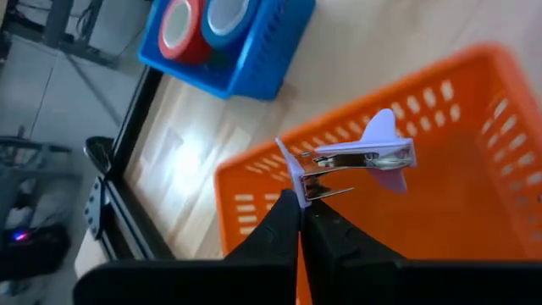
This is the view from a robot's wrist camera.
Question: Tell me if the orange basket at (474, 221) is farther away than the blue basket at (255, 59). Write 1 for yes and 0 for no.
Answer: 0

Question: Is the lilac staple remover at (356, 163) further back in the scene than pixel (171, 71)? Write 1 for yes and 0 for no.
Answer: 0

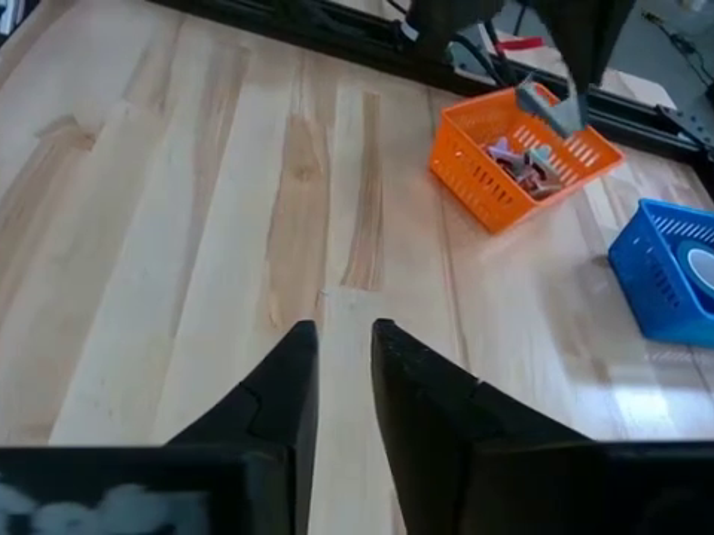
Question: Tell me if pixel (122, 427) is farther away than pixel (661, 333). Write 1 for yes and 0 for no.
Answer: 0

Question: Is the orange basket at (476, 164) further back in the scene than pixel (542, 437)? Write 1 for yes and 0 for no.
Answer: 1

